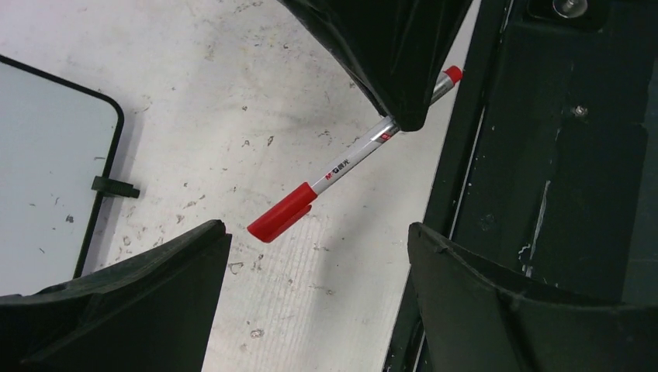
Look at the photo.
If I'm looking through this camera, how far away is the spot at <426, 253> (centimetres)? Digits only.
11.9

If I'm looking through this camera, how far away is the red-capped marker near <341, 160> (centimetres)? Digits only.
17.6

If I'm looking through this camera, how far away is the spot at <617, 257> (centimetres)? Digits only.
26.8

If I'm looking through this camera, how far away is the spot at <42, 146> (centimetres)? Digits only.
27.3

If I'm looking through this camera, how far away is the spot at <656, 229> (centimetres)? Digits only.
26.9

